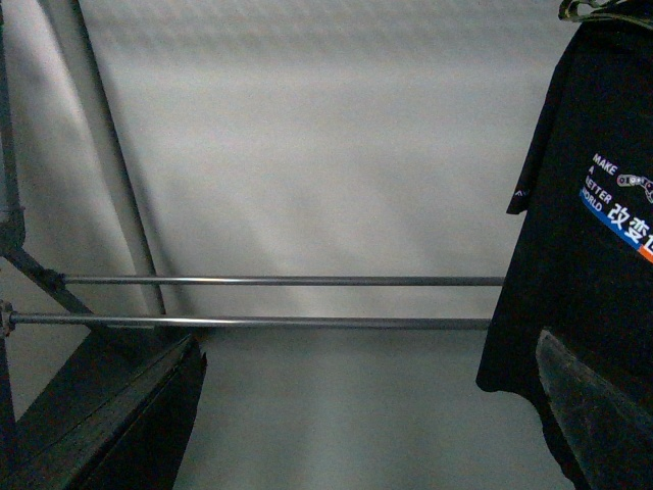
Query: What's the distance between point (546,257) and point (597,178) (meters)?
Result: 0.164 meters.
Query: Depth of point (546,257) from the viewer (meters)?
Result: 0.712 meters.
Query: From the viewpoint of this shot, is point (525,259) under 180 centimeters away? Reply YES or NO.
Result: YES.
